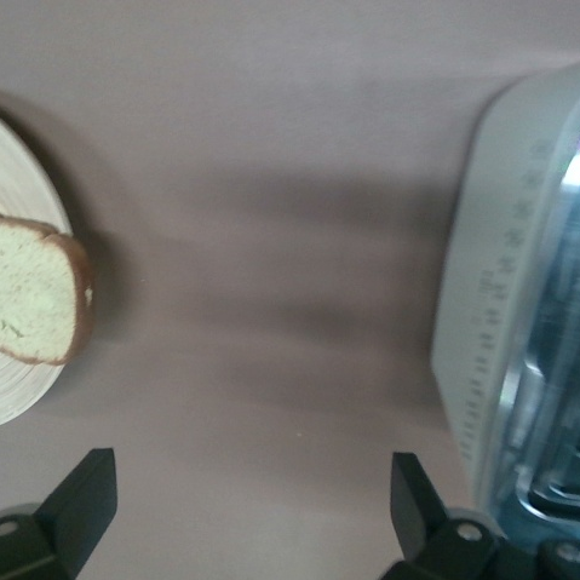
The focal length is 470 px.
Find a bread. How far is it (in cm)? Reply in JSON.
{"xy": [23, 273], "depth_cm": 36.7}
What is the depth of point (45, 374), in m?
0.414
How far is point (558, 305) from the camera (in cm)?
18.4
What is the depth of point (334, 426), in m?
0.431
